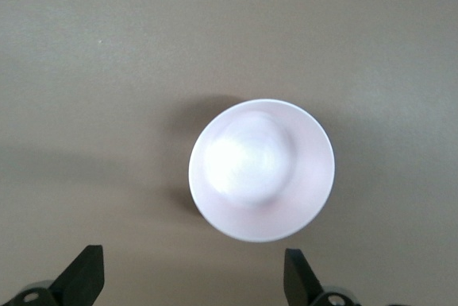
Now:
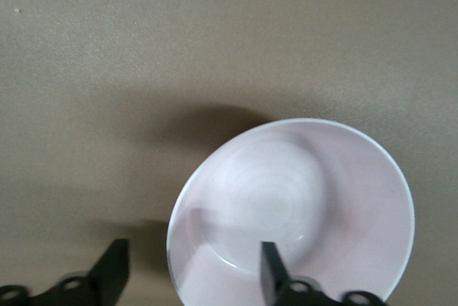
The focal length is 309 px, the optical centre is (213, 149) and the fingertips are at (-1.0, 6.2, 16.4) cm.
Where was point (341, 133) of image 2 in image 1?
[289, 109]
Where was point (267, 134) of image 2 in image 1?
[248, 112]
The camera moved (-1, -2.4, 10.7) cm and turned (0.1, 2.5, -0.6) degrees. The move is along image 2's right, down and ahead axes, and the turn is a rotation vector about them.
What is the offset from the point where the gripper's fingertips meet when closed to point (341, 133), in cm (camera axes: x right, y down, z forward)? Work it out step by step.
Match in image 1: (289, 109)
Lens distortion: small
With the camera's turn undone = (289, 109) rotated by (-0.1, -2.5, 0.6) degrees = (275, 111)
Parallax in x = 275 - 341 = -66 px
Pixels from centre = 275 - 213 = 62 px
Depth = (focal length · move right - pixels from centre · move ahead) / parallax = (309 · (-1) - 62 · 10.7) / (-66) = (-309 - 663.4) / (-66) = -972.4 / (-66) = 14.7 cm
Right of the camera = (x - centre x) · depth / focal length = (341 - 213) · 14.7 / 309 = 6.1 cm
Down from the camera = (y - centre y) · depth / focal length = (133 - 149) · 14.7 / 309 = -0.8 cm
From the fingertips = (right, down, depth) - fingertips = (6.1, -0.8, 14.7) - (-1.0, 6.2, 16.4) = (7.1, -7.0, -1.7) cm
Between the fingers? no
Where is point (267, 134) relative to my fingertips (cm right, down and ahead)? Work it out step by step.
Match in image 1: (248, 112)
Lens distortion: small
With the camera's turn undone = (248, 112) rotated by (-0.1, -2.5, 0.6) degrees = (235, 113)
Parallax in x = 235 - 267 = -32 px
Pixels from centre = 235 - 213 = 22 px
Depth = (focal length · move right - pixels from centre · move ahead) / parallax = (309 · (-1) - 22 · 10.7) / (-32) = (-309 - 235.4) / (-32) = -544.4 / (-32) = 17.0 cm
Right of the camera = (x - centre x) · depth / focal length = (267 - 213) · 17.0 / 309 = 3.0 cm
Down from the camera = (y - centre y) · depth / focal length = (134 - 149) · 17.0 / 309 = -0.8 cm
From the fingertips = (right, down, depth) - fingertips = (3.0, -0.8, 17.0) - (-1.0, 6.2, 16.4) = (4.0, -7.0, 0.6) cm
Between the fingers? no
